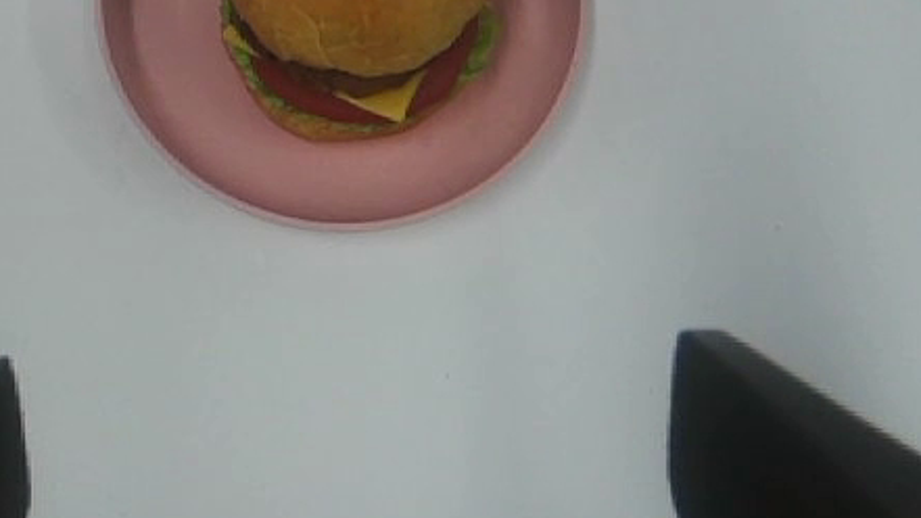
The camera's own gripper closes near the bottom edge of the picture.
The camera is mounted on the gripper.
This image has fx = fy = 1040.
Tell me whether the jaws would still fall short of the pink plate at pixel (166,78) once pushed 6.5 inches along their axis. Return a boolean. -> true
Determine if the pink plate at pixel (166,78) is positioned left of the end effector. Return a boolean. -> true
